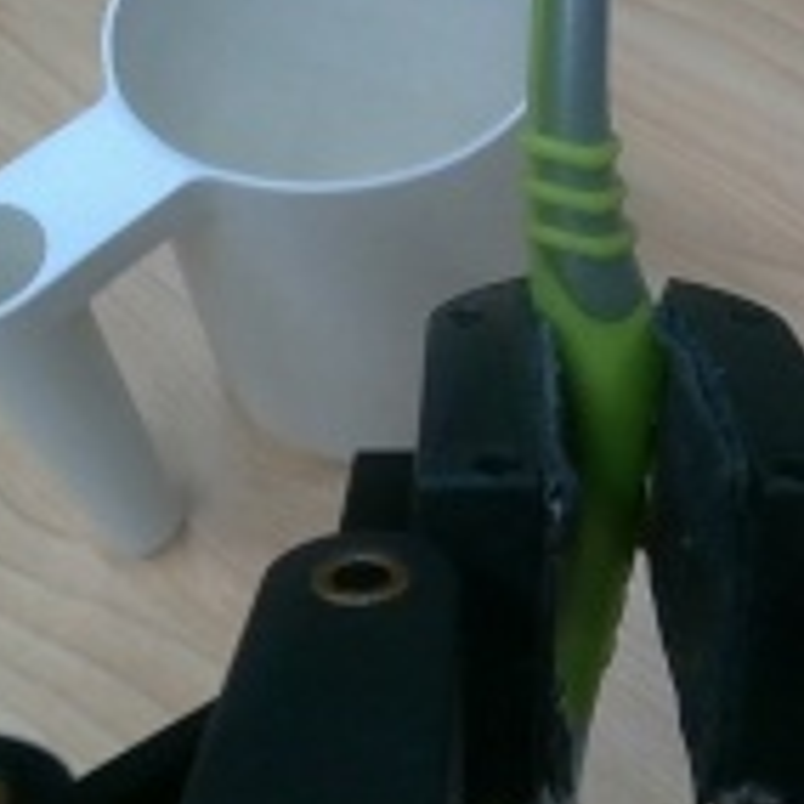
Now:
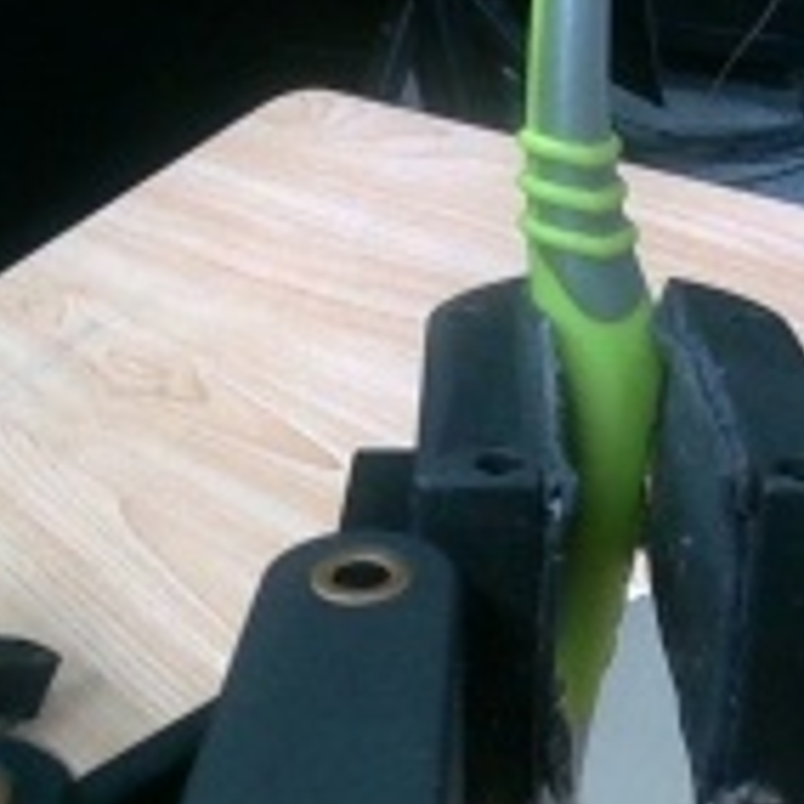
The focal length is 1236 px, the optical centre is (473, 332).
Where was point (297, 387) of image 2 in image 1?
out of view
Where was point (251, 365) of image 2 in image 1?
out of view
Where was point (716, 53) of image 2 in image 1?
out of view
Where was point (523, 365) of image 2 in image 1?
on the gripper
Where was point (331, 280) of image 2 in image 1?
out of view
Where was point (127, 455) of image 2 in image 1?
out of view
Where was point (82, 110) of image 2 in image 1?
out of view
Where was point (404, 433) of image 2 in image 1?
out of view
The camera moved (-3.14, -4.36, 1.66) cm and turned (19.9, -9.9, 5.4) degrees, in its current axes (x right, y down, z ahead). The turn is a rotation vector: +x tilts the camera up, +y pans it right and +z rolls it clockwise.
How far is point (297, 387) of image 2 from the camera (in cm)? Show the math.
Same point in image 1: out of view, so can't triangulate
Depth ≈ 45.3 cm
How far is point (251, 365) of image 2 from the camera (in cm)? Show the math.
Same point in image 1: out of view, so can't triangulate
Depth ≈ 47.0 cm
